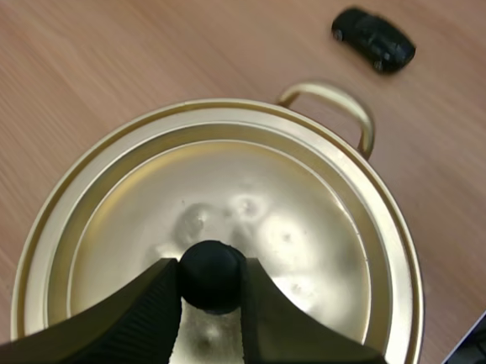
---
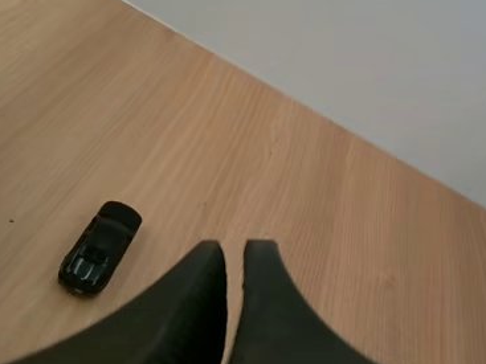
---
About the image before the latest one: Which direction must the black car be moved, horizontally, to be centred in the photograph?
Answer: Left
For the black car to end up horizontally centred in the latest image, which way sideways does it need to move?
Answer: Right
